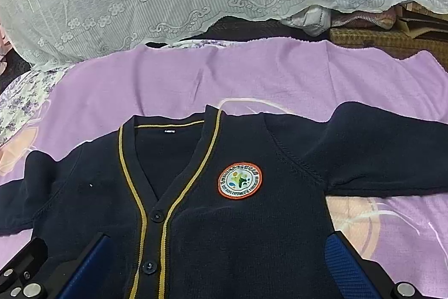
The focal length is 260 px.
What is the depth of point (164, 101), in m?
0.430
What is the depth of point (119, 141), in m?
0.361
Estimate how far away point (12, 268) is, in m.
0.114
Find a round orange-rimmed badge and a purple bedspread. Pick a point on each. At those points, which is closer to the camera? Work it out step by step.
Round orange-rimmed badge: at (240, 179), depth ≈ 29.2 cm
Purple bedspread: at (404, 235), depth ≈ 19.5 cm
Compare the depths: 19.5 < 29.2
Closer: purple bedspread
